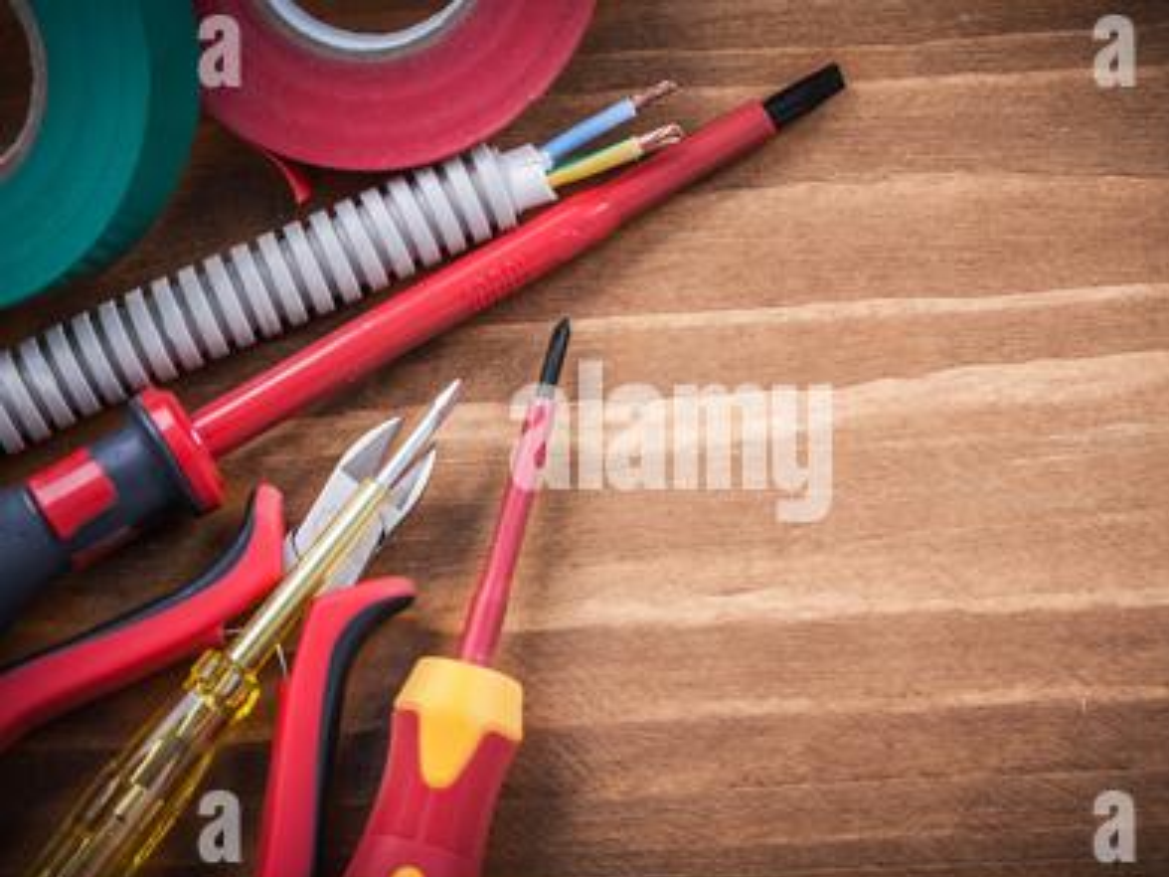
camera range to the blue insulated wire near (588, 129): 42 centimeters.
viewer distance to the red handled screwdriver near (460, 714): 39 centimeters.
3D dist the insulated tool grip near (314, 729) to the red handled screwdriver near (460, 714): 3 centimeters.
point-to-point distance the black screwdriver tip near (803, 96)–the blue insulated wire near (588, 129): 4 centimeters.
